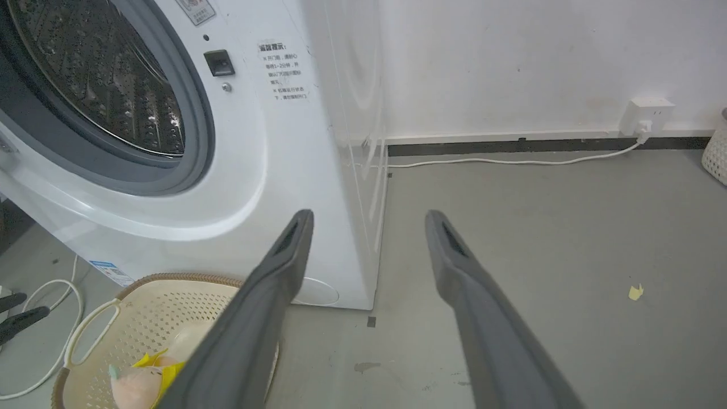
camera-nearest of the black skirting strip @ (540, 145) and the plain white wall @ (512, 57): plain white wall
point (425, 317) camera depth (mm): 537
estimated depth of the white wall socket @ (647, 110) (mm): 672
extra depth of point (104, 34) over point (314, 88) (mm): 173
